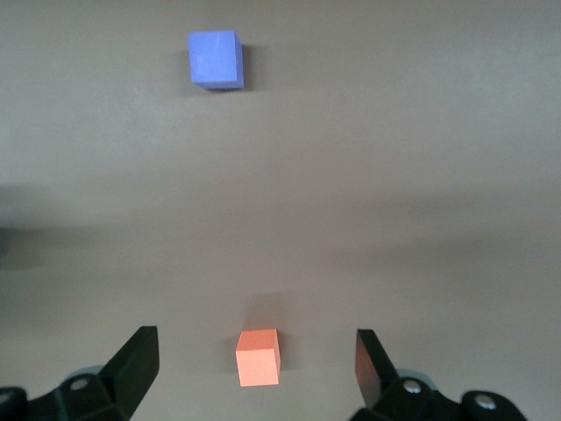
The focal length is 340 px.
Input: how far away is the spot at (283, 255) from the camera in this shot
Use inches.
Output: Looks like 21.5 in.
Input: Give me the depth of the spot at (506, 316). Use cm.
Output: I'd estimate 55.9 cm.
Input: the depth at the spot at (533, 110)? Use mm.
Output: Roughly 488 mm.
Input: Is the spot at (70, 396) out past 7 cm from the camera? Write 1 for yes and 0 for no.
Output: 1
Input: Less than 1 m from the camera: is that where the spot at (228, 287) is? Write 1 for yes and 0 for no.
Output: 1
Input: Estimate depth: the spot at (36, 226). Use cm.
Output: Roughly 54.6 cm from the viewpoint.
